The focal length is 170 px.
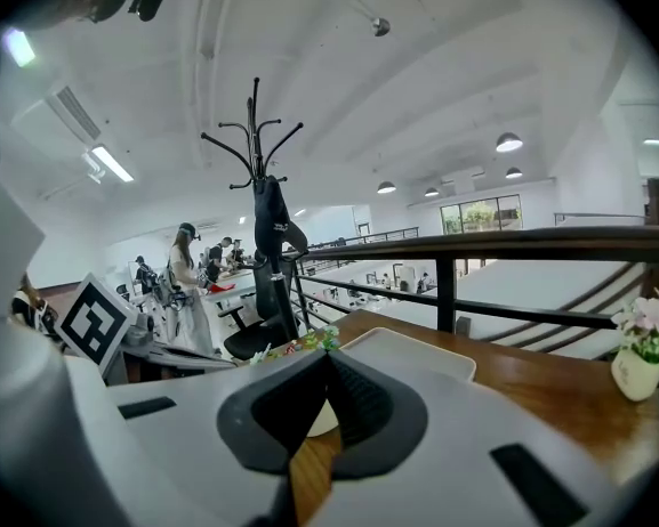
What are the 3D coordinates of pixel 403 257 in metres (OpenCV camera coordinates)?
(0.279, -0.024, 0.621)

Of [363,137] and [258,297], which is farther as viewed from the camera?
[363,137]

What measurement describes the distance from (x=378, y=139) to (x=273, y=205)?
447.0 cm

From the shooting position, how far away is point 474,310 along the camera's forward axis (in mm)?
450

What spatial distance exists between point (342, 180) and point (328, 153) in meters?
0.850

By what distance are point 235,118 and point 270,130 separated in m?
0.778

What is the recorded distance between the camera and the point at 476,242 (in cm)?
40.1

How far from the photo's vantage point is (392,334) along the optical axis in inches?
18.87

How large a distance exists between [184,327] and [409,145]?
5.820 m

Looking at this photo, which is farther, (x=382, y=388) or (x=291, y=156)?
(x=291, y=156)

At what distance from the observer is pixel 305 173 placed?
406.9 centimetres

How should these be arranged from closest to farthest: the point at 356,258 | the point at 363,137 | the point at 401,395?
the point at 401,395
the point at 356,258
the point at 363,137

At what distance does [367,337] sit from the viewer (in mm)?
495

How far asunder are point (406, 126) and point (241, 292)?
4.569 m

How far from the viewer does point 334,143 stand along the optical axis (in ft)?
12.066

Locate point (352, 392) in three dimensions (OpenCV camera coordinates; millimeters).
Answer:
(12, 69, 78)

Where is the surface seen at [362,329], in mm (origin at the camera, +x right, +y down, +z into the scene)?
(118, 233, 585)

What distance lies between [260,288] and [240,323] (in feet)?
1.234

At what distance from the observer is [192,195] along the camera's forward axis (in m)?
3.138

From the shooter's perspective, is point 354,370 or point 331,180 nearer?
point 354,370

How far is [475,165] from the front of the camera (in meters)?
3.722

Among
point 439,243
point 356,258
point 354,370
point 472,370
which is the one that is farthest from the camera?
point 356,258

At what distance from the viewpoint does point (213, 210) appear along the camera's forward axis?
3.504m
